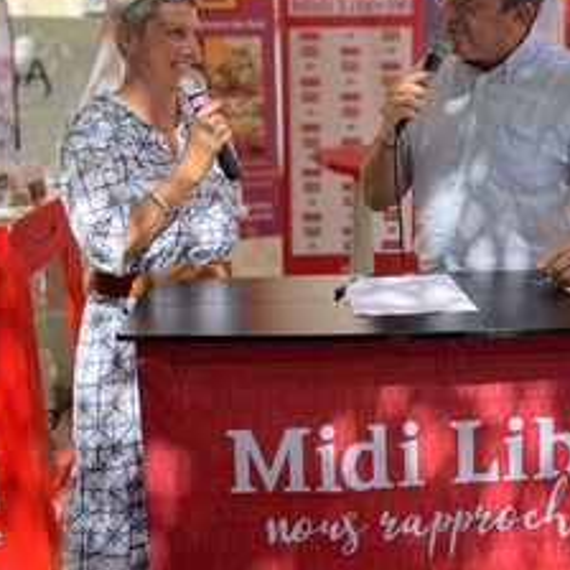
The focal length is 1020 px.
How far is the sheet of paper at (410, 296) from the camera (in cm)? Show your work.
Edges: (343, 297), (465, 292)
True span ≈ 24.2 cm
Apparent span = sqrt((465 - 343)^2 + (297 - 292)^2) = 122 px
Depth = focal length * true span / apparent span = 1020 * 24.2 / 122 = 202.3 cm
